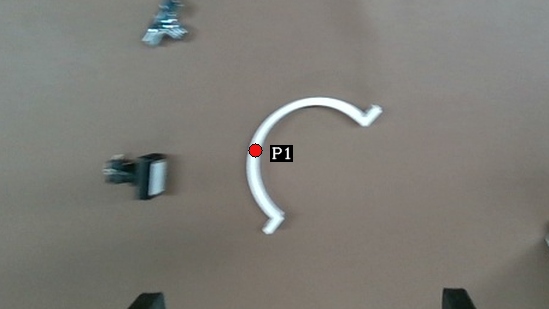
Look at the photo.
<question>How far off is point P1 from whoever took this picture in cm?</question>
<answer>55 centimetres</answer>
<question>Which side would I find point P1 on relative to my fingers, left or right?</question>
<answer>Left</answer>
